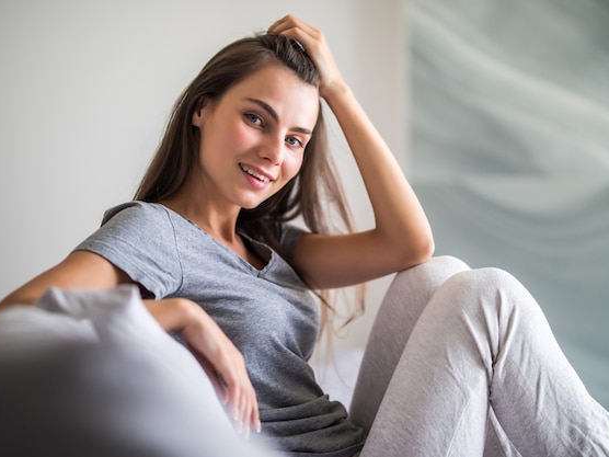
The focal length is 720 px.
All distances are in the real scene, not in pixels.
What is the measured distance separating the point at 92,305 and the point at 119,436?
16cm

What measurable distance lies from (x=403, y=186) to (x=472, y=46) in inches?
51.0

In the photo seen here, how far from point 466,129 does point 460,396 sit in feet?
5.50

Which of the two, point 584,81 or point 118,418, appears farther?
point 584,81

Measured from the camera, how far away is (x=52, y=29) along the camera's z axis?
238 centimetres

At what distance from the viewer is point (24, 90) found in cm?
236

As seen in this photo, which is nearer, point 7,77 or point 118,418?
point 118,418

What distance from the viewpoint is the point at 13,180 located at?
2348 mm

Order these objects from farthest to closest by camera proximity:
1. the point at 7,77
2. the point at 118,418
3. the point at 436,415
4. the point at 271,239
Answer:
the point at 7,77, the point at 271,239, the point at 436,415, the point at 118,418

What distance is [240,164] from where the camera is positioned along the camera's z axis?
1.37 m

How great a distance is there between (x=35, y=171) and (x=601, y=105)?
2061mm

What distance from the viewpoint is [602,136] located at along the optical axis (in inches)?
107

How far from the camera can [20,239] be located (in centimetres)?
235

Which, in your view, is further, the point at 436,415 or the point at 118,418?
the point at 436,415

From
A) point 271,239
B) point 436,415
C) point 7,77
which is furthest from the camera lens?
point 7,77

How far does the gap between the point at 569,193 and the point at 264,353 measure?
1788 millimetres

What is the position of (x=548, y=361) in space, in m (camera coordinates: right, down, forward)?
(0.39, 0.21, 1.16)

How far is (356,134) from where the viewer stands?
1.56m

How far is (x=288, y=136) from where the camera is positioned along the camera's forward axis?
1.41 meters

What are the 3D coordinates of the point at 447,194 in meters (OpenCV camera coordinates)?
(0.52, -0.12, 2.63)

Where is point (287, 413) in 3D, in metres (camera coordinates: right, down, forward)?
(-0.03, 0.33, 1.28)

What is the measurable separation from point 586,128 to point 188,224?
6.35 ft

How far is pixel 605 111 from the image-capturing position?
8.95ft
